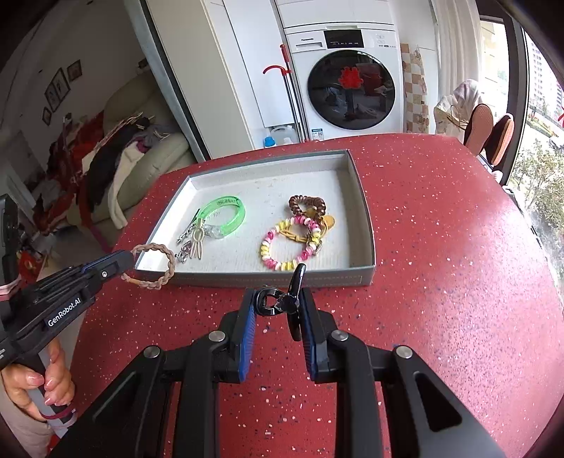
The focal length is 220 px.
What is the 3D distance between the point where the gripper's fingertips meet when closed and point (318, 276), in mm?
71

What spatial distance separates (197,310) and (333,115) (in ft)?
4.023

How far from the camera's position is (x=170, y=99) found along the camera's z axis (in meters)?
0.837

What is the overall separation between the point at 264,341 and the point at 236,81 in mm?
1082

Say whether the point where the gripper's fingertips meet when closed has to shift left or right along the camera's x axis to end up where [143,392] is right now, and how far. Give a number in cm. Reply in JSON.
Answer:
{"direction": "left", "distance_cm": 4.0}

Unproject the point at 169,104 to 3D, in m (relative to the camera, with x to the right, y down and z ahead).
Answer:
(-0.558, -0.709, 0.865)

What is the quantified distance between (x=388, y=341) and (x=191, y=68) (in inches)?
44.74

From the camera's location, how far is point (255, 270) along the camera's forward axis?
0.793 ft

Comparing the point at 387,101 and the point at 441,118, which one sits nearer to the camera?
the point at 441,118

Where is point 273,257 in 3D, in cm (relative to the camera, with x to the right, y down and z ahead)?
(-0.3, 1.9, 24.7)

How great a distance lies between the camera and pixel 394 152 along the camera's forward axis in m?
0.334

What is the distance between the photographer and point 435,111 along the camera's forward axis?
0.648 metres

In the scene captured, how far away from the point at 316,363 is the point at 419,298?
170 mm

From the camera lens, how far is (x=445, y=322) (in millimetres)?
149

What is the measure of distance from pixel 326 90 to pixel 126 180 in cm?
113.9

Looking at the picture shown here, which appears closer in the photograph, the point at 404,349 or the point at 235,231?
the point at 404,349

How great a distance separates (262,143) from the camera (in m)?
1.193

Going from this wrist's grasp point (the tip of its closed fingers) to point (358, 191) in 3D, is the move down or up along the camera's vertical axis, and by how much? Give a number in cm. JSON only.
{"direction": "up", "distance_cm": 9.7}

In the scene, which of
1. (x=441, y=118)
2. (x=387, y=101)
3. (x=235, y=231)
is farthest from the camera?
(x=387, y=101)

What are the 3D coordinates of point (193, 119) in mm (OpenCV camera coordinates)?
(-423, -621, 932)

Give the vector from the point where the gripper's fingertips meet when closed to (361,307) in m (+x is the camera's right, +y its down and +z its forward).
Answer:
(0.080, 0.026, 0.059)

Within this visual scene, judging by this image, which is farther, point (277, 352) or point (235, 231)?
point (235, 231)

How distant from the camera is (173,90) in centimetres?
79.2

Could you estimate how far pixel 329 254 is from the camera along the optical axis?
0.232 meters

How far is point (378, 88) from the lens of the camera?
869 mm

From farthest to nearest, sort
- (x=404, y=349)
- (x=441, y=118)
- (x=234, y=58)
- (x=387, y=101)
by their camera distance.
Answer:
1. (x=387, y=101)
2. (x=234, y=58)
3. (x=441, y=118)
4. (x=404, y=349)

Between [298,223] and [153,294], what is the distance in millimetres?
216
